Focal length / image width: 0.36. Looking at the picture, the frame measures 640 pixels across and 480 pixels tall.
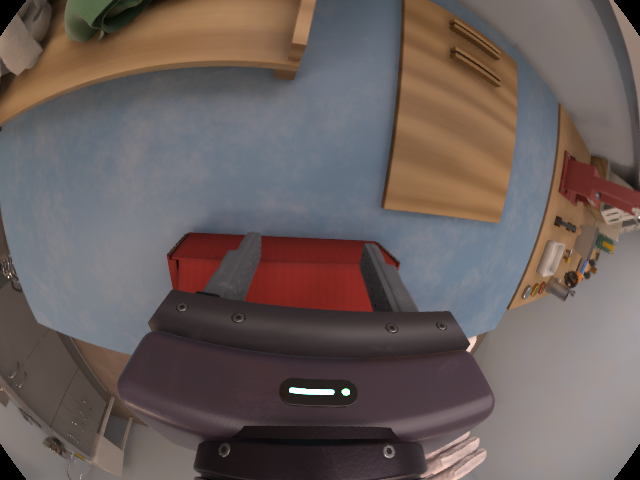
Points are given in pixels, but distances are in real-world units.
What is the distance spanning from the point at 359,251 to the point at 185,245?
174 mm

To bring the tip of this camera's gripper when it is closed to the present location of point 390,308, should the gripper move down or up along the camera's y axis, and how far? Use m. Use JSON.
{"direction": "down", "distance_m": 0.025}

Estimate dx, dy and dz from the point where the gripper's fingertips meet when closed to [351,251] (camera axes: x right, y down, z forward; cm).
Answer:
(3.8, 0.5, 6.8)

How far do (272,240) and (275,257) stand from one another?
0.038m

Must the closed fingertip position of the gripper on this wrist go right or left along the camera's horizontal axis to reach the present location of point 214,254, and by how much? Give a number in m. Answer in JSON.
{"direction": "left", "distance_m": 0.086}

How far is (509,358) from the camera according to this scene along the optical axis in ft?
5.269

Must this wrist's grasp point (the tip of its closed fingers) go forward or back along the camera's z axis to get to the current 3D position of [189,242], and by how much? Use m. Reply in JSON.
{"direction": "forward", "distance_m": 0.034}

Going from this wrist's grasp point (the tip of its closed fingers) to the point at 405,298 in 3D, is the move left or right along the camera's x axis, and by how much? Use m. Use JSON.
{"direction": "right", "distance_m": 0.049}

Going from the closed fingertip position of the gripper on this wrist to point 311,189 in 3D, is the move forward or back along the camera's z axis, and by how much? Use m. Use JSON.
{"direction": "forward", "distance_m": 0.070}

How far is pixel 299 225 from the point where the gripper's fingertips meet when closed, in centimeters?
8.7

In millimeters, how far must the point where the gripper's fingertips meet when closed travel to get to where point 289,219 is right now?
87

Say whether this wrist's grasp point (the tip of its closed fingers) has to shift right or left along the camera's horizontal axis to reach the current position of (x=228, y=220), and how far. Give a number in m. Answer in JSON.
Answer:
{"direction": "left", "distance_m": 0.090}

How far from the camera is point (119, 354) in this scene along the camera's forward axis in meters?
1.128

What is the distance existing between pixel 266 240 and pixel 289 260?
0.151 feet

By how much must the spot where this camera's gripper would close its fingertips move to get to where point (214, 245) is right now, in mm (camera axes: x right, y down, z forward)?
(-94, -2, 37)

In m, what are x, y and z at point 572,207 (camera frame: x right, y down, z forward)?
(0.803, -0.103, 0.398)

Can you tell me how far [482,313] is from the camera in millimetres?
410

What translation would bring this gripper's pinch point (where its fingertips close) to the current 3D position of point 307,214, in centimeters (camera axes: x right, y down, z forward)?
(-0.7, -3.4, 8.0)

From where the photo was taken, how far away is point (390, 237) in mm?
276

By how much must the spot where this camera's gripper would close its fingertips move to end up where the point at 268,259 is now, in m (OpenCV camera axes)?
(-0.038, 0.010, 0.029)
